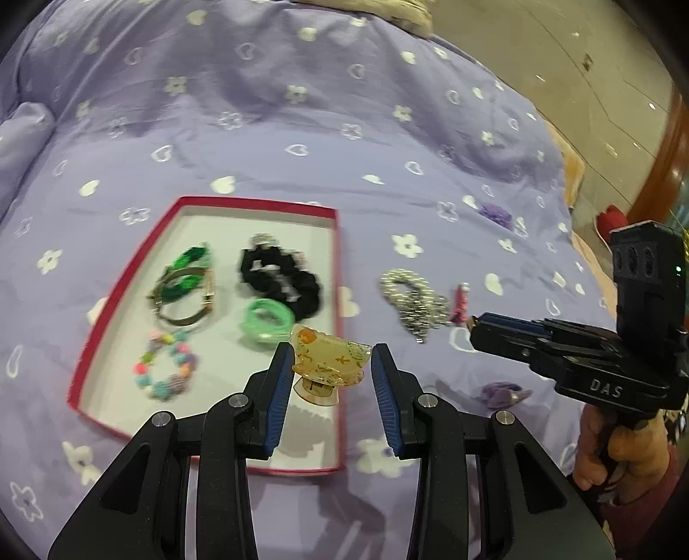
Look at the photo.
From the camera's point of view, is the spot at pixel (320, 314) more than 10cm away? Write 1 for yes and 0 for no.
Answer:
1
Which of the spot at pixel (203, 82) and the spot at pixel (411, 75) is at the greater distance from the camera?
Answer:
the spot at pixel (411, 75)
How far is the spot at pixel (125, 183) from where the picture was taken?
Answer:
29.7cm
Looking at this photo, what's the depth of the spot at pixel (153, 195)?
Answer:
30.3cm
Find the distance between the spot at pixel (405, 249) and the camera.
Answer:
34.0cm
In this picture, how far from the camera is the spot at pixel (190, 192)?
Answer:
33.2cm
